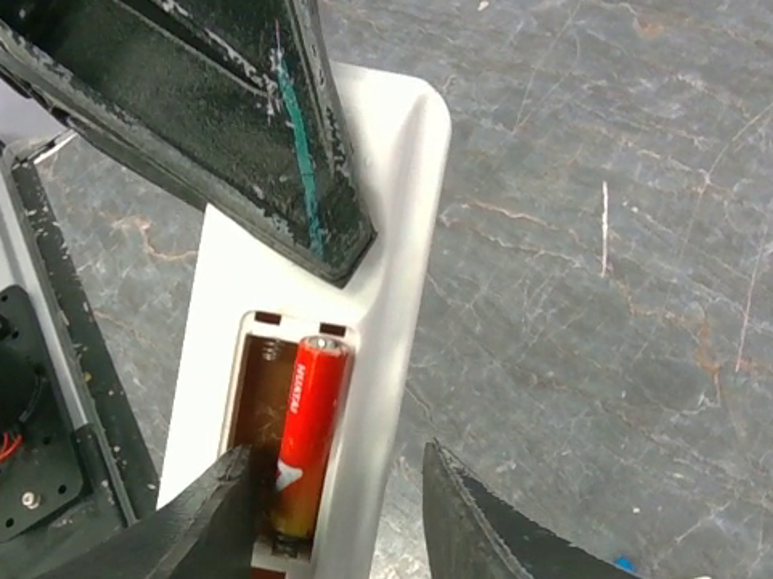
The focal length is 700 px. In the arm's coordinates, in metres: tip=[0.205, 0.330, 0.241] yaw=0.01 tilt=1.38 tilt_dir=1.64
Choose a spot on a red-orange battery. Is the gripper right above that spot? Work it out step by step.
Red-orange battery: at (320, 356)
Where the gripper would land: (337, 461)
Gap right in the image ≈ 0.003 m
Gap up in the image ≈ 0.014 m
Image right, in the arm's axes = (cos(yaw), sin(yaw)) = (cos(0.01), sin(0.01)) = (1.000, 0.010)
Image up, in the arm's axes = (-sin(yaw), cos(yaw)) = (-0.010, 1.000)
Move = gap right × image right + gap up × image up = 0.003 × (1.000, 0.010) + 0.014 × (-0.010, 1.000) = (0.003, 0.014) m
Goal = tip + move = (0.205, 0.330) + (0.003, 0.014) = (0.208, 0.344) m
Length of the move = √(0.003² + 0.014²) = 0.014 m
Lined up (within 0.02 m)? 0.014 < 0.02, so yes
